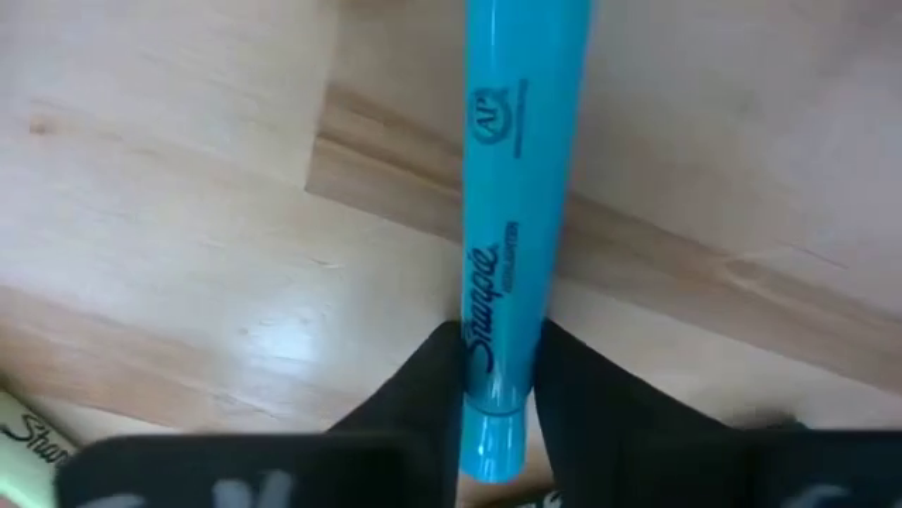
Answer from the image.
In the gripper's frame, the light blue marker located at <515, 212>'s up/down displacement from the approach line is 1.4in up.
